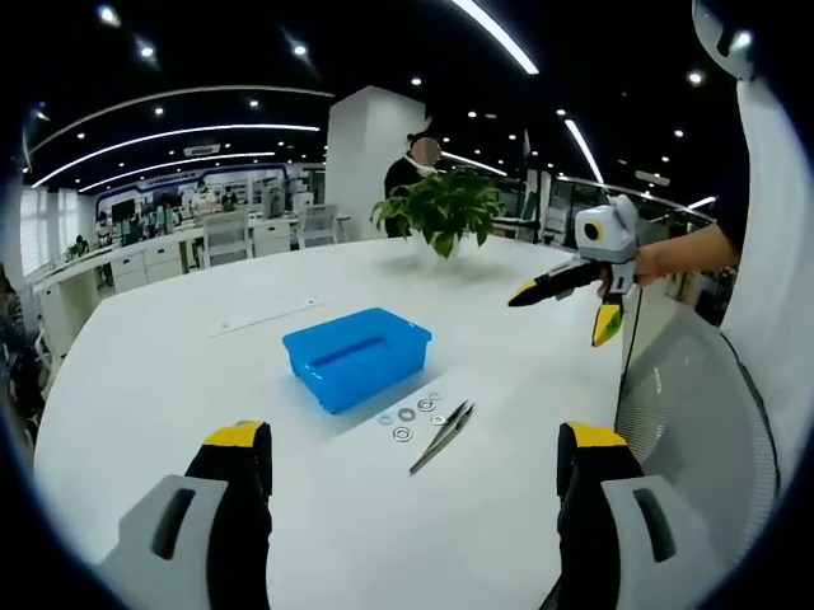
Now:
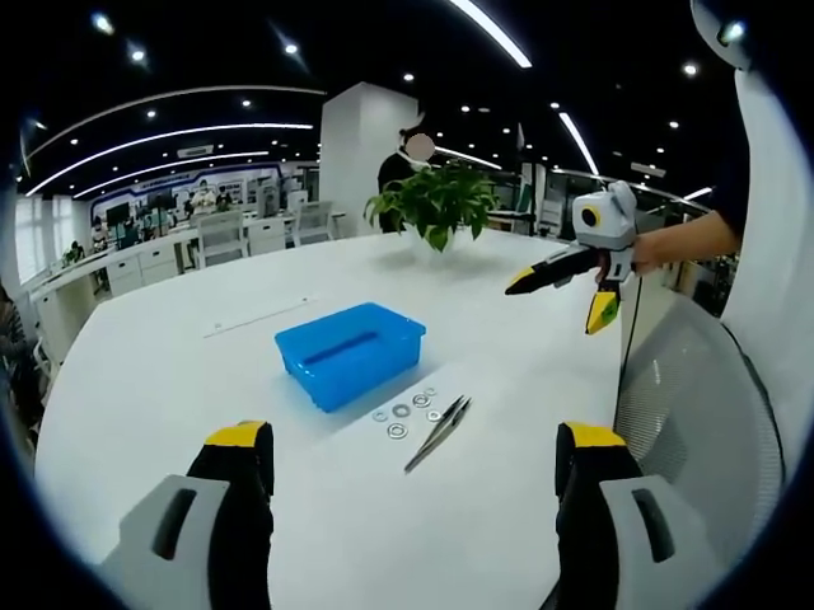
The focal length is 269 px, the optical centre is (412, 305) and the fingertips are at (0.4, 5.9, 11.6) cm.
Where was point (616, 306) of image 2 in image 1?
[619, 319]
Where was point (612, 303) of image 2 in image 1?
[616, 315]
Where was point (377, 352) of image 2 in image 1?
[382, 356]
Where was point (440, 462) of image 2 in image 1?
[443, 465]
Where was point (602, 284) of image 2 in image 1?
[606, 297]
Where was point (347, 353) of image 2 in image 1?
[353, 357]
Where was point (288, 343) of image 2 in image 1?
[295, 345]
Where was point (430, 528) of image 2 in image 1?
[433, 528]
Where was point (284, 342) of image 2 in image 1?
[291, 344]
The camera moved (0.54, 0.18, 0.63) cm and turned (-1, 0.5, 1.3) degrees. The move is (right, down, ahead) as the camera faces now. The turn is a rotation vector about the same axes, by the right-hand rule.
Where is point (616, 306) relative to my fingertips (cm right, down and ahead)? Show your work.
Same point in image 1: (619, 319)
Lens distortion: too large to triangulate
Depth: about 24.1 cm
Right of the camera: about 23.1 cm
Down from the camera: about 0.2 cm
Offset = (right, down, depth) - fingertips = (23.1, 0.2, 24.1) - (0.4, 5.9, 11.6) = (22.7, -5.7, 12.5) cm
Is that point where the fingertips would close? no
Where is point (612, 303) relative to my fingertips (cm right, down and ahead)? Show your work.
Same point in image 1: (616, 315)
Lens distortion: too large to triangulate
Depth: about 23.6 cm
Right of the camera: about 22.0 cm
Down from the camera: about -0.2 cm
Offset = (right, down, depth) - fingertips = (22.0, -0.2, 23.6) - (0.4, 5.9, 11.6) = (21.6, -6.1, 12.0) cm
Is that point where the fingertips would close? no
